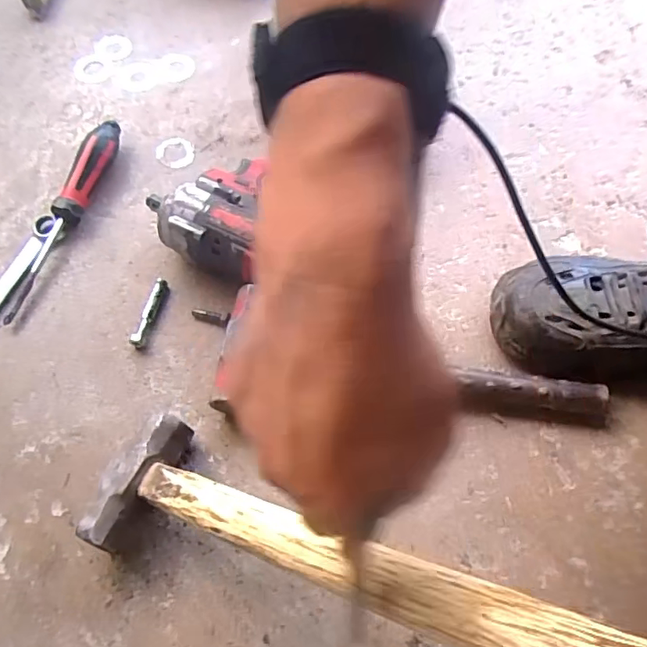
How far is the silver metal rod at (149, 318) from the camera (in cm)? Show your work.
Opposite edges: (166, 280), (135, 348)
True size ≈ 6.8 cm
Apparent size = √((166 − 135)² + (348 − 280)²) = 75 px
Focal length ≈ 540 px
Depth = focal length × true size / apparent size = 540 × 6.8 / 75 = 49.0 cm
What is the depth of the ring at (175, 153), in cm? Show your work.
Opposite edges: (155, 153), (195, 154)
True size ≈ 4.2 cm
Apparent size = √((195 − 155)² + (154 − 153)²) = 40 px
Depth = focal length × true size / apparent size = 540 × 4.2 / 40 = 56.7 cm
